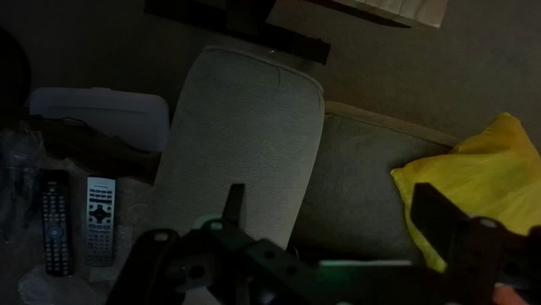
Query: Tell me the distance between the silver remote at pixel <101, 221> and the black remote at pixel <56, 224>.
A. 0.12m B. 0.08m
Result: B.
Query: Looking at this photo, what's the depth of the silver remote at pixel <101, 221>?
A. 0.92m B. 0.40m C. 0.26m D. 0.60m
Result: D.
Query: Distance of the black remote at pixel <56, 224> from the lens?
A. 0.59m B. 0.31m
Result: A.
